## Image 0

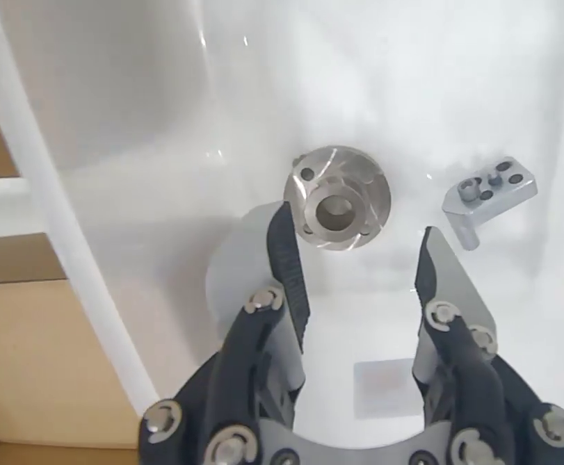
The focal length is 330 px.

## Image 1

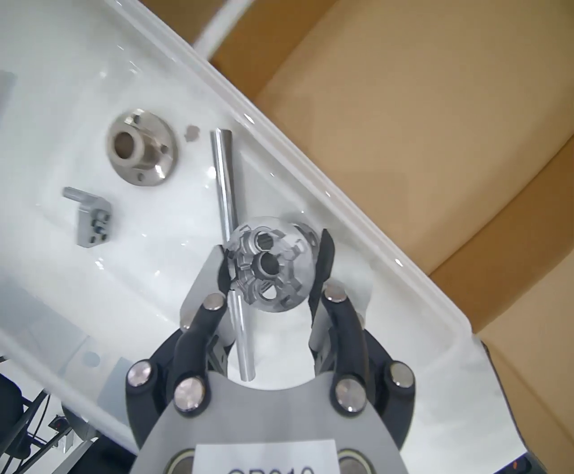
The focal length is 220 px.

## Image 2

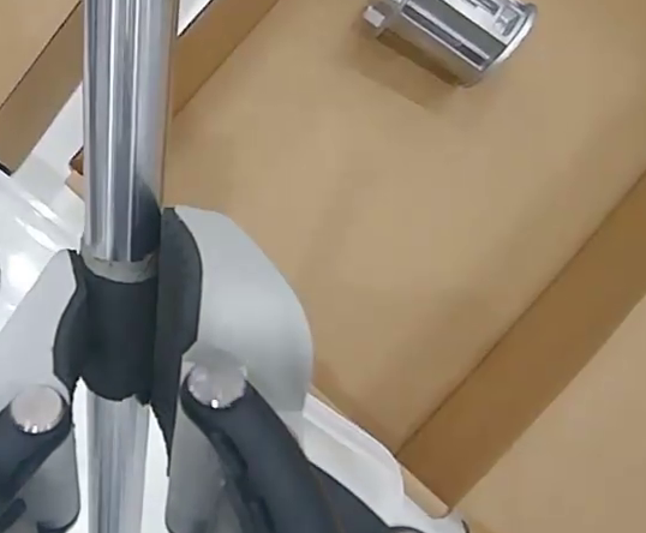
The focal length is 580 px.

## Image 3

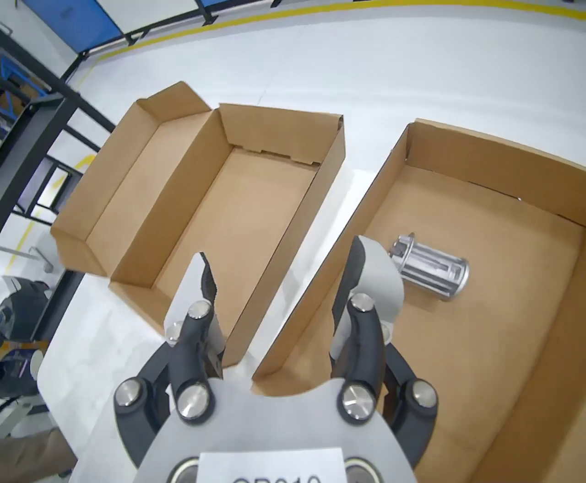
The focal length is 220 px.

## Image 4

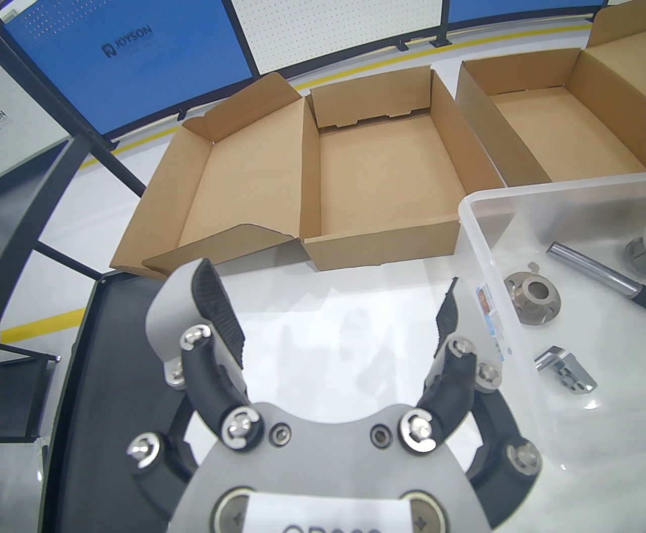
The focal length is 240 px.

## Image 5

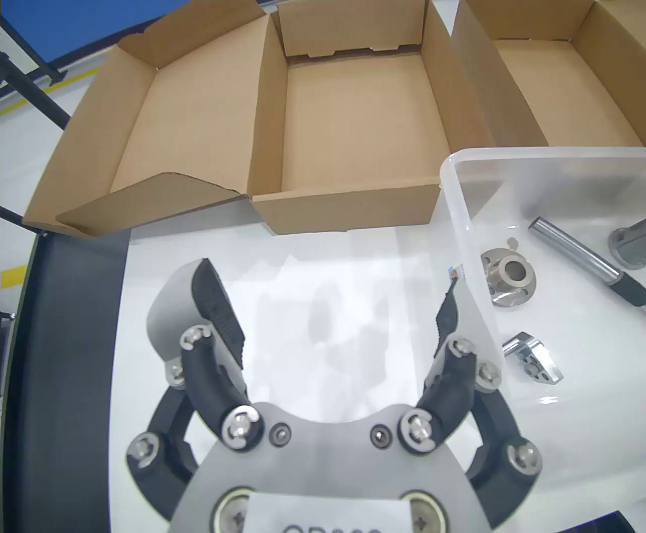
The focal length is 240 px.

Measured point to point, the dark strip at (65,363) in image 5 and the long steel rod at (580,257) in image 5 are 546 millimetres apart.
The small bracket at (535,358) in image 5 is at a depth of 184 millimetres.
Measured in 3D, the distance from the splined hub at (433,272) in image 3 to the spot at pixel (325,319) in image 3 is 131 millimetres.
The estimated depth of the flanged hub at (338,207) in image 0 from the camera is 158 millimetres.
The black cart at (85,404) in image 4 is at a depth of 464 millimetres.
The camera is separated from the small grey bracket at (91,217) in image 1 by 170 millimetres.
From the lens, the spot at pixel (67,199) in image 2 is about 300 millimetres away.
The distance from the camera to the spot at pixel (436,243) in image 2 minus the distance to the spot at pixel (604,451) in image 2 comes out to 69 millimetres.
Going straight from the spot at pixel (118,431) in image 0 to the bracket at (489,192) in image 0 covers 316 millimetres.
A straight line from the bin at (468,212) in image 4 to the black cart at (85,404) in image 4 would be 739 millimetres long.
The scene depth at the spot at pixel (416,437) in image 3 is 60 millimetres.
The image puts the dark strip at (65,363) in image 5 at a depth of 251 millimetres.
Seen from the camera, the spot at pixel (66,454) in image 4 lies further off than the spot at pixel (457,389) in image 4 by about 353 millimetres.
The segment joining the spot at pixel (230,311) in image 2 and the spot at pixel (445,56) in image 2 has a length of 246 millimetres.
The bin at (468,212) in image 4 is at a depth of 198 millimetres.
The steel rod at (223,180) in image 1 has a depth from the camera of 163 millimetres.
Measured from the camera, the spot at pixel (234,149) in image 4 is 390 millimetres away.
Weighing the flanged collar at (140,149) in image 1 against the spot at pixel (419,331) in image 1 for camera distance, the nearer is the flanged collar at (140,149) in image 1.
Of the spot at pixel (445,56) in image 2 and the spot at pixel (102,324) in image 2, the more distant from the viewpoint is the spot at pixel (445,56) in image 2.
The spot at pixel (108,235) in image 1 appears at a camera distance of 190 millimetres.
